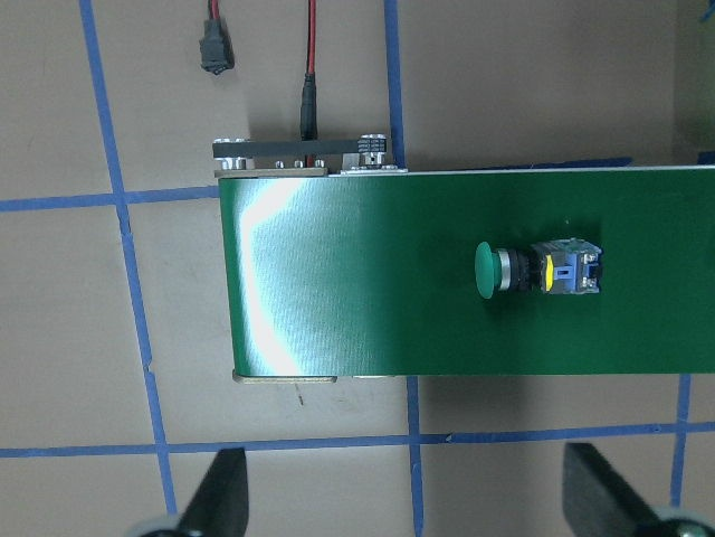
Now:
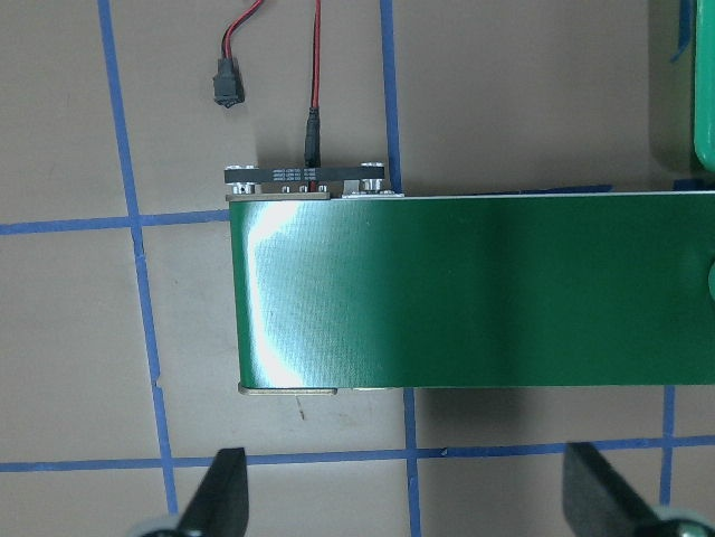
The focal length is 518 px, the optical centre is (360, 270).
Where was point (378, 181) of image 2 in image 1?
[379, 155]
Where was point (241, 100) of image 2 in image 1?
[231, 66]
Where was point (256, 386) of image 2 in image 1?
[251, 374]
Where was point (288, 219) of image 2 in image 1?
[283, 198]
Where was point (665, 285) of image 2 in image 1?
[688, 268]
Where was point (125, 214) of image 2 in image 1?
[110, 190]
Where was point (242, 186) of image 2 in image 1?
[233, 161]
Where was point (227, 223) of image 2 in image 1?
[217, 201]
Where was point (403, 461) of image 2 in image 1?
[406, 447]
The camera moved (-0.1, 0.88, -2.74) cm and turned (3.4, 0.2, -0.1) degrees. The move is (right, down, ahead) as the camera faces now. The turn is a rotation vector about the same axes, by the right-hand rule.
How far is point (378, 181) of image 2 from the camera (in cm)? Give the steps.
Match in image 1: (379, 155)
Lens distortion: small
Without the rotation = (379, 155) rotated by (-3.4, -0.2, 0.1) degrees = (377, 187)
Shift in y = 187 − 181 = 6 px, too small to triangulate
Estimated depth ≈ 41.5 cm
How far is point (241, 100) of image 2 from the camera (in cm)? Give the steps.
Match in image 1: (231, 66)
Lens distortion: small
Without the rotation = (231, 66) rotated by (-3.4, -0.2, 0.1) degrees = (232, 100)
Shift in x = 232 − 241 = -9 px, too small to triangulate
Estimated depth ≈ 44.6 cm
